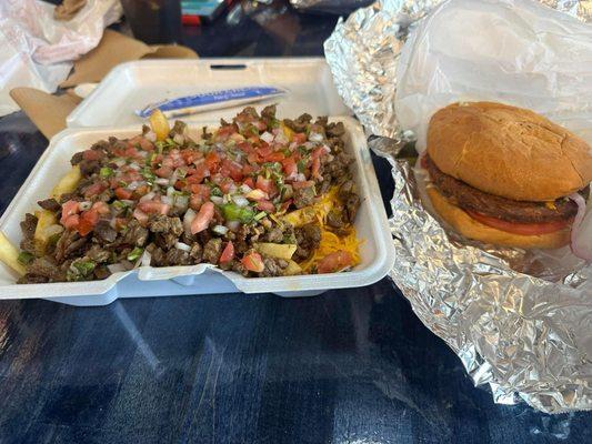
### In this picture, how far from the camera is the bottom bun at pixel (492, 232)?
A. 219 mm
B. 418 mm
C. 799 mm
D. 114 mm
B

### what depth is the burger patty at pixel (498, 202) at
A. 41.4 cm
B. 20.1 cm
A

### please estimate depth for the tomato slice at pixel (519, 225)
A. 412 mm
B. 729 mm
A

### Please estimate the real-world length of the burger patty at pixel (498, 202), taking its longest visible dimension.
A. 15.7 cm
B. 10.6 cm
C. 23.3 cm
B

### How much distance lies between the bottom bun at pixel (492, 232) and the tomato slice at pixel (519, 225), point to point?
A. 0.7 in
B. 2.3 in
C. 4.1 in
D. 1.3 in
A

